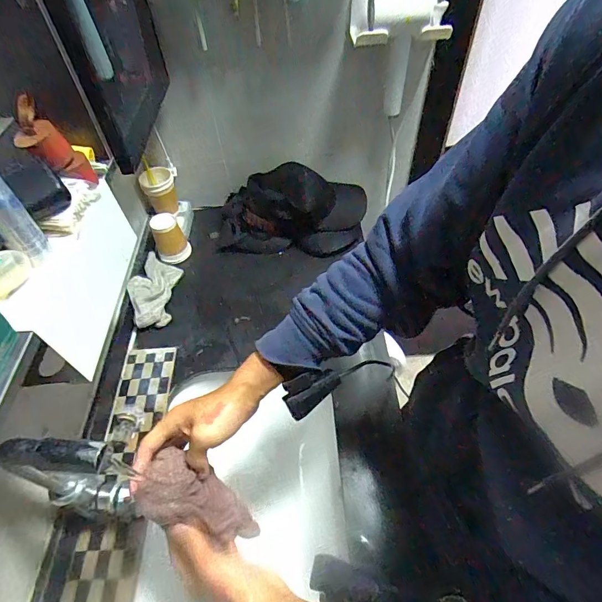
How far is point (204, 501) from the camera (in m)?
0.453
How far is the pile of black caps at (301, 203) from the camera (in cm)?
88.7
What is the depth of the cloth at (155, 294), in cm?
81.3
